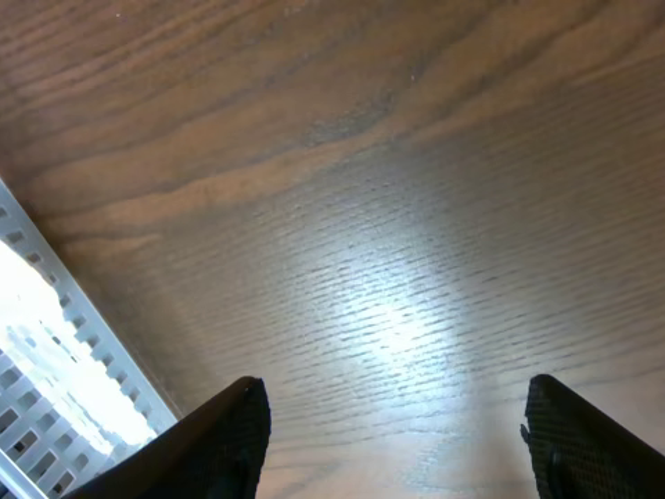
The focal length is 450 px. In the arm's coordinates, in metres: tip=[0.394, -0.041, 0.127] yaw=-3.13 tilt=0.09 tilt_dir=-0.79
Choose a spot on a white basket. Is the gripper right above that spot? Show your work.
White basket: pixel (38, 451)
Where the gripper would land: (407, 217)
Offset right in the image ≈ -0.166 m
Offset up in the image ≈ -0.095 m
Image right, in the arm's axes = (cos(yaw), sin(yaw)) = (cos(-3.13), sin(-3.13)) = (-1.000, -0.012)
Image up, in the arm's axes = (-sin(yaw), cos(yaw)) = (0.012, -1.000)
Move = offset right × image right + offset up × image up = -0.166 × (-1.000, -0.012) + (-0.095) × (0.012, -1.000) = (0.165, 0.097) m
Goal = tip + move = (0.394, -0.041) + (0.165, 0.097) = (0.559, 0.056) m
Distance to move = √(0.165² + 0.097²) = 0.191 m
Lined up (within 0.02 m)? 0.191 ≥ 0.02, so no
